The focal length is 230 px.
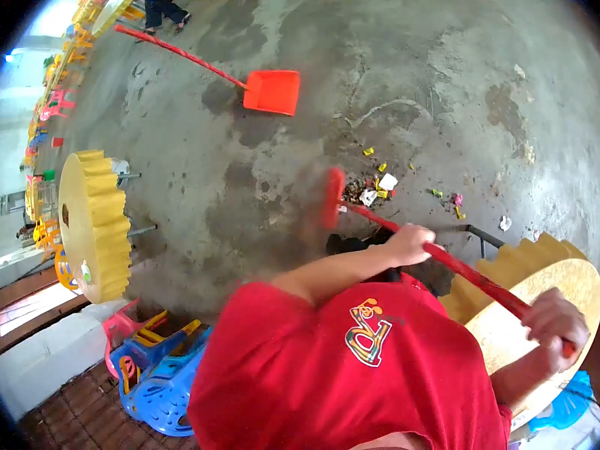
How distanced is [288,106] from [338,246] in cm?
85.0

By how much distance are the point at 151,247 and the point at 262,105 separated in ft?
4.93

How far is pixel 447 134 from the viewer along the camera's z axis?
0.98 m

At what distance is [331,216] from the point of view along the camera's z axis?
1.25 meters

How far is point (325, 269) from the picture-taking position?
1.322 ft

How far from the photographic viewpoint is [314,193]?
1.25 meters

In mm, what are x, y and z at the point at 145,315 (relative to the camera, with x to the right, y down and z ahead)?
(-1445, 811, 1648)

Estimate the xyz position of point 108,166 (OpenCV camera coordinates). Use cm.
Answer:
(-120.7, -38.3, 103.6)

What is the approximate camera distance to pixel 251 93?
3.751 ft

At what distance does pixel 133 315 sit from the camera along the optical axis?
165.0 centimetres

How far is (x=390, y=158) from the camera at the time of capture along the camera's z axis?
1.11 m

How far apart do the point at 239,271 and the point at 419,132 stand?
4.524 feet

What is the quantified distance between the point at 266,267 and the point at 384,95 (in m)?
1.22

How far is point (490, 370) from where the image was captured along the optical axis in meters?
0.44

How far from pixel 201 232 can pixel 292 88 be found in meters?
1.11

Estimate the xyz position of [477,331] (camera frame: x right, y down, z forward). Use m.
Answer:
(0.495, 0.294, 0.450)

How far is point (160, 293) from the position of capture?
1.75 m

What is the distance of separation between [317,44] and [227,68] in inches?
24.12
